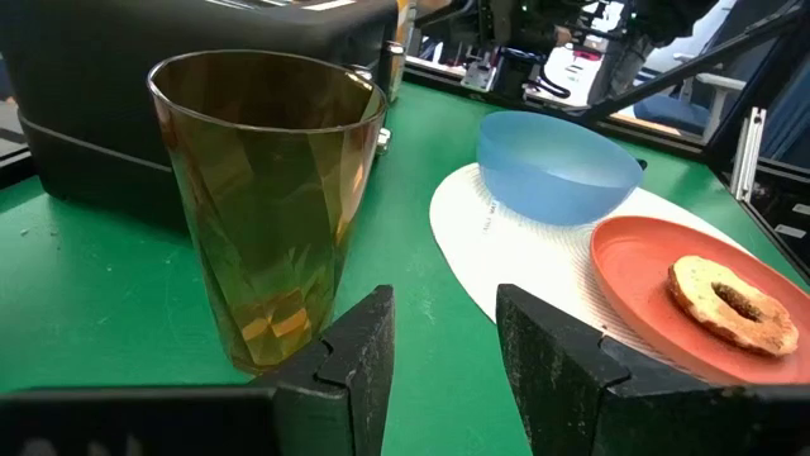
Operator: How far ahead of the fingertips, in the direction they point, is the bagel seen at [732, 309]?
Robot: 197 mm
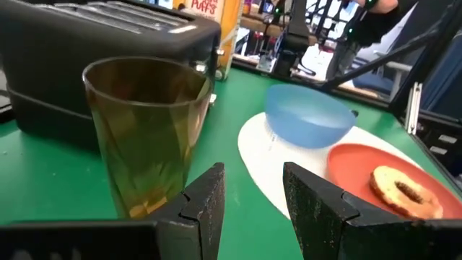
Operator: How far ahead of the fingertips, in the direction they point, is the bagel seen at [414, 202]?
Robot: 187 mm
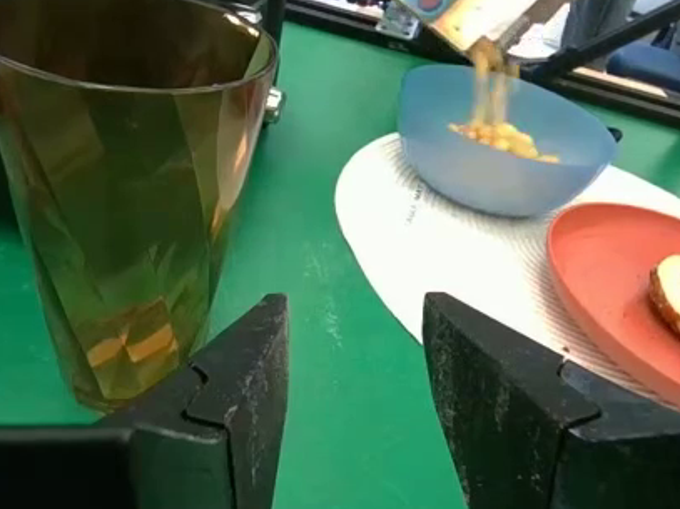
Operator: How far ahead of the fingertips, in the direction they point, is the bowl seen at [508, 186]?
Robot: 269 mm
